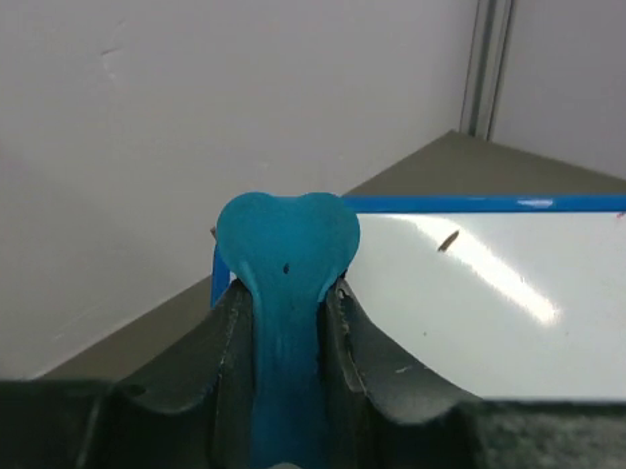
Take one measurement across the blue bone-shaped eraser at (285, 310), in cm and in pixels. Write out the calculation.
Physical size: about 6.3 cm
Edges: (283, 461), (288, 197)
Size in the image = sqrt((288 - 283)^2 + (461 - 197)^2) = 264 px
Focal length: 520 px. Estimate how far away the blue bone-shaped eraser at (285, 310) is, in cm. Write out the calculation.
Distance from the camera = focal length * physical size / size in the image = 520 * 6.3 / 264 = 12.4 cm
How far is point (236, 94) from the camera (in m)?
0.353
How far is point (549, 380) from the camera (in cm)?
15.1
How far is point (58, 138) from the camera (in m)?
0.277
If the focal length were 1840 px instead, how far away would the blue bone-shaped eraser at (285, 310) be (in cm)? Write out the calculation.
Distance from the camera = focal length * physical size / size in the image = 1840 * 6.3 / 264 = 43.9 cm
